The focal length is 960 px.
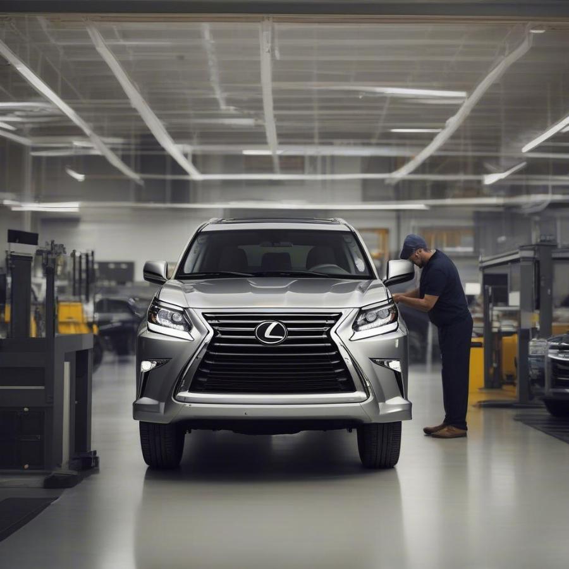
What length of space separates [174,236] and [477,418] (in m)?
10.8

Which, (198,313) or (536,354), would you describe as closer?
(198,313)

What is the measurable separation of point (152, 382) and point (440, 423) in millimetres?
4390

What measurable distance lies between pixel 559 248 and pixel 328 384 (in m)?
6.52

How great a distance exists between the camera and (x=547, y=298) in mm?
10797

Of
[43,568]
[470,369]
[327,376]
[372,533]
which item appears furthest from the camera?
[470,369]

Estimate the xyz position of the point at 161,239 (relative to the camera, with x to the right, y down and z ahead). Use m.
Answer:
(-2.50, -0.91, 19.47)

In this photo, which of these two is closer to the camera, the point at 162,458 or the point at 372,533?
the point at 372,533

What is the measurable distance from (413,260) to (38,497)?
391 centimetres

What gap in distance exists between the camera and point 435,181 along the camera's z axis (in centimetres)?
1944

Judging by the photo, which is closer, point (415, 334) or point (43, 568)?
point (43, 568)

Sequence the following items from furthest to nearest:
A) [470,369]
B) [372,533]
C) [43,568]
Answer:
[470,369]
[372,533]
[43,568]

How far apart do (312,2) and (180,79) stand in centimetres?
961

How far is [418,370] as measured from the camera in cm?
1733

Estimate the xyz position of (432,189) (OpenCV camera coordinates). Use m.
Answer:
(3.00, -1.92, 19.42)

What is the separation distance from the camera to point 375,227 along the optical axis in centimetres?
1942

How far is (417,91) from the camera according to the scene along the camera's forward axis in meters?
16.0

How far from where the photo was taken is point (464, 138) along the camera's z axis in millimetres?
19016

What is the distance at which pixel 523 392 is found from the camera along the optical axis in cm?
1113

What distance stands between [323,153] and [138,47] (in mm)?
6835

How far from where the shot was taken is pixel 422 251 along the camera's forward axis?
26.7 ft

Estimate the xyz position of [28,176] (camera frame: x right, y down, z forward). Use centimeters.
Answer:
(-509, -214, 1900)

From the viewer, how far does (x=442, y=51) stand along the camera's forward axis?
44.3 ft
